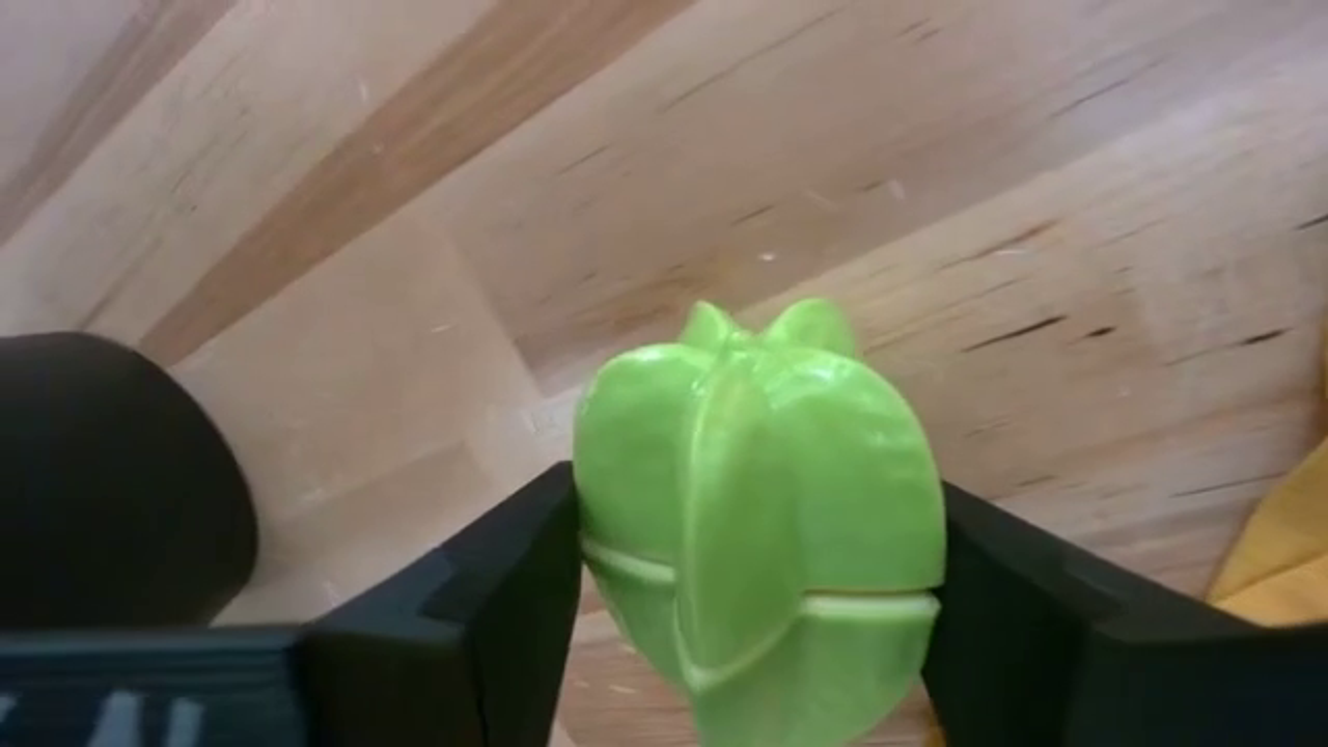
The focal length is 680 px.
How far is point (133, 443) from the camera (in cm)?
14.1
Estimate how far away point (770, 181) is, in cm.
10.5
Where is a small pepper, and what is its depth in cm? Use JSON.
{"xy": [758, 519], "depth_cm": 8.2}
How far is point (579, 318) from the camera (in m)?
0.122
